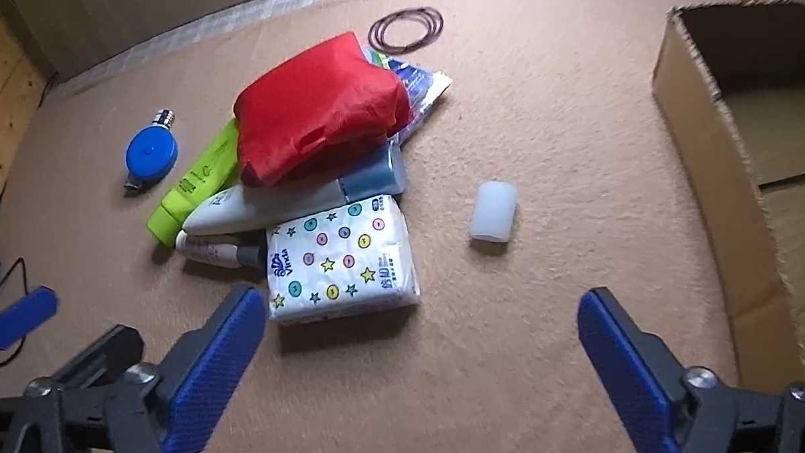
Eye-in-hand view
Looking at the picture, what's the actual width of the white cylinder at pixel (x=496, y=197)? 0.8in
Which lies at the greater depth: the white cylinder at pixel (x=496, y=197) or the green tube? The green tube
Guess the length of the white cylinder at pixel (x=496, y=197). 1.2in
From the camera, how far is the white bottle at pixel (x=204, y=249)? 9.0in
